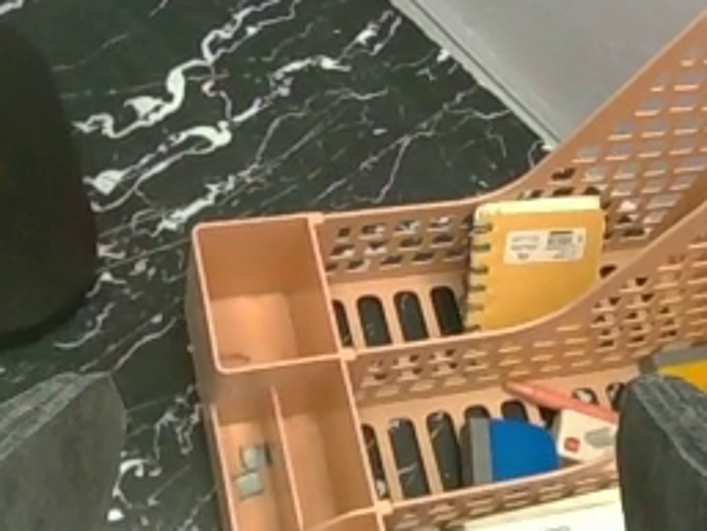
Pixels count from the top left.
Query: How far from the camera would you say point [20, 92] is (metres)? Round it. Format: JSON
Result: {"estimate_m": 0.67}
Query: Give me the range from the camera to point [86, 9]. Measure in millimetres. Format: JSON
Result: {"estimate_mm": 731}
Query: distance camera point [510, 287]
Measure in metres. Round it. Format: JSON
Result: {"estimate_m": 0.62}
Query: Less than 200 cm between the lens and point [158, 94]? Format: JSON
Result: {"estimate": true}
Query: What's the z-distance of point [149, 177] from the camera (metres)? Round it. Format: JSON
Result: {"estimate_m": 0.68}
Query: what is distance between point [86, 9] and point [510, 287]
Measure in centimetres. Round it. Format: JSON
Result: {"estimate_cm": 34}
